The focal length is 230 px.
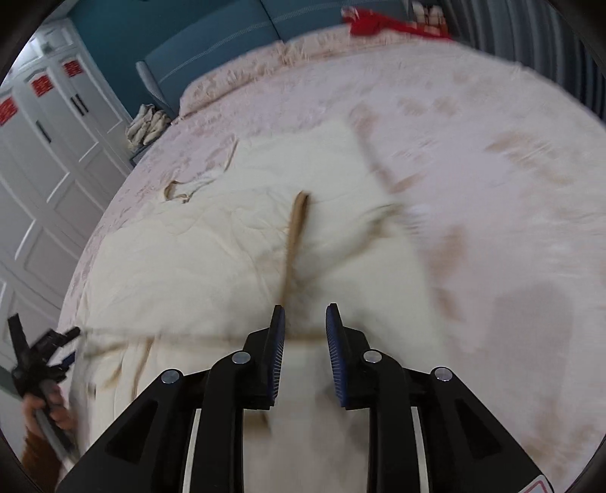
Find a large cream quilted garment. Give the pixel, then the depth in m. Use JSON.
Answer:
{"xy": [212, 265], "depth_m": 0.204}

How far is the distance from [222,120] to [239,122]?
0.164 meters

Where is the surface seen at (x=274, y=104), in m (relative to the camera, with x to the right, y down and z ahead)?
(-0.076, -0.389, 0.516)

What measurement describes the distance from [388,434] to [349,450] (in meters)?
0.077

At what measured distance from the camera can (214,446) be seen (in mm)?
40

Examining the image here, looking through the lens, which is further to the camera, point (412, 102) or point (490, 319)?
point (412, 102)

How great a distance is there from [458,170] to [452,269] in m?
0.122

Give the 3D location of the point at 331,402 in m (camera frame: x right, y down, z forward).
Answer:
(0.015, 0.082, 0.111)

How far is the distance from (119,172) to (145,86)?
2.219ft

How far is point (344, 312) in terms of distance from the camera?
5.44 inches

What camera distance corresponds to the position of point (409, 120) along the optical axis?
0.278m

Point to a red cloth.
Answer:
[383,25]

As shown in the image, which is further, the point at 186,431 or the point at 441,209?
the point at 441,209

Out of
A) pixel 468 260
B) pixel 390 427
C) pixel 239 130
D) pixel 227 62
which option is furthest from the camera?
pixel 227 62

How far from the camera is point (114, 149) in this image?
122.4 centimetres

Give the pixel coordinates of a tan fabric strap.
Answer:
(295, 235)

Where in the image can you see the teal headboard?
[212, 49]

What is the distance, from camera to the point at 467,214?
167 mm

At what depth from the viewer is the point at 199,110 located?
3.238 feet

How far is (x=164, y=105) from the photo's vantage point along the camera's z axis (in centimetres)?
121.8

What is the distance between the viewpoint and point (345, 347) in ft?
0.272
